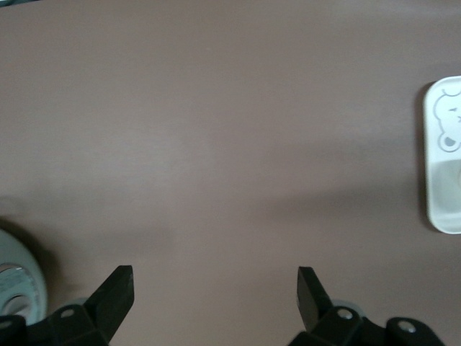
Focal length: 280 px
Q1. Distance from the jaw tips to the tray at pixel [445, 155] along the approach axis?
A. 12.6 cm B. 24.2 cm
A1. B

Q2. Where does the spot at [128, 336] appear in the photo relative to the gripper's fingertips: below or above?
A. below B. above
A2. A

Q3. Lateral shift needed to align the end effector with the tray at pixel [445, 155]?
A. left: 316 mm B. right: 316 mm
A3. B

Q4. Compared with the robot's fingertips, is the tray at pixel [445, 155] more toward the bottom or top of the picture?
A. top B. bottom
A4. A

